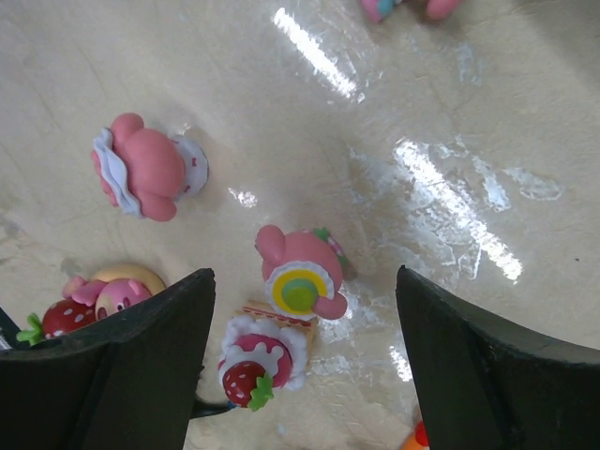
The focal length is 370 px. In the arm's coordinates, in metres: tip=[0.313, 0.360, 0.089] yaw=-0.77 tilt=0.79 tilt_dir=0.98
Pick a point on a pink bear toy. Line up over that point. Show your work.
Pink bear toy: at (146, 169)
Where the gripper would land: (312, 264)
Error right in the image ~ -0.084 m
Error up in the image ~ 0.045 m
Image right, in the arm's axes = (cos(yaw), sin(yaw)) = (cos(-0.77), sin(-0.77)) = (0.718, -0.696)
Image up, in the arm's axes = (-sin(yaw), cos(yaw)) = (0.696, 0.718)
Move = error right * image right + error up * image up = -0.084 * (0.718, -0.696) + 0.045 * (0.696, 0.718) = (-0.029, 0.091) m
Goal = tip + move = (0.313, 0.360) + (-0.029, 0.091) = (0.284, 0.451) m
Length of the move = sqrt((-0.029)**2 + 0.091**2) = 0.096 m
Lined up already (within 0.02 m)? 0.096 >= 0.02, so no
